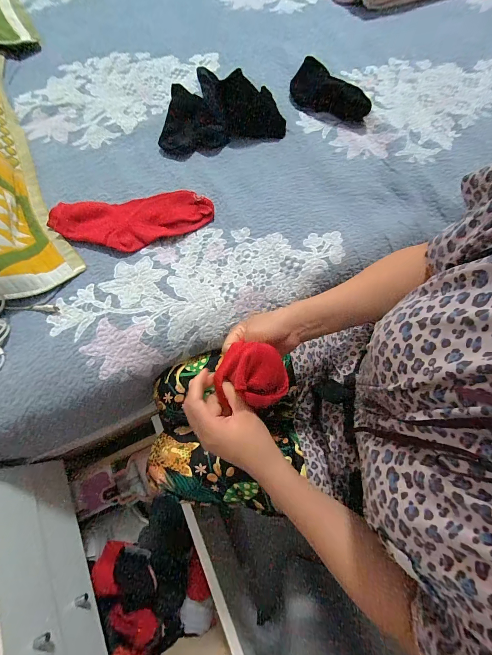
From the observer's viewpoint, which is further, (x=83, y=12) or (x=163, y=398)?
(x=83, y=12)

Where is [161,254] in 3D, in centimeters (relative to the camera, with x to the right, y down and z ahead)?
(-13.5, -11.7, 45.7)

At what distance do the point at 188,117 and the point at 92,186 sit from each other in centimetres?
20.7

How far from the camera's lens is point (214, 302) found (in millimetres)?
431

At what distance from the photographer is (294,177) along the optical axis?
0.498m

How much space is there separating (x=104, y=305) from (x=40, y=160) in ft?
1.050

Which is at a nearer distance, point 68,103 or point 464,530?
point 464,530

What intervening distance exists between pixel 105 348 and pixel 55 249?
0.187m

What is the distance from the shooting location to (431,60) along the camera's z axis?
0.568 metres

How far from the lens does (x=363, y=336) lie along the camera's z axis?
41.9 cm

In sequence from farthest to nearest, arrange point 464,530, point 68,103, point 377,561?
1. point 68,103
2. point 377,561
3. point 464,530

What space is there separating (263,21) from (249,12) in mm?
33

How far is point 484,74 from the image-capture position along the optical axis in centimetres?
54.4

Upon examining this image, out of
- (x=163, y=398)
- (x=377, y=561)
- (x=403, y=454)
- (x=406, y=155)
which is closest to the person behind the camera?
(x=403, y=454)

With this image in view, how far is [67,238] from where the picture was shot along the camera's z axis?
45.2cm

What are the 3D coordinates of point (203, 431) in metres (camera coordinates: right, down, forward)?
(-0.042, 0.104, 0.285)

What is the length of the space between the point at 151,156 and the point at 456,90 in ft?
1.882

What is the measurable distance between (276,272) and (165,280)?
171 millimetres

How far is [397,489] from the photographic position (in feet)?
0.687

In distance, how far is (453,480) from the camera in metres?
0.177

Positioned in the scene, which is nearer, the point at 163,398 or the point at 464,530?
the point at 464,530

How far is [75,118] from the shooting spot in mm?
541

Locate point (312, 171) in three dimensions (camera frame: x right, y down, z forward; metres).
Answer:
(0.118, -0.275, 0.504)
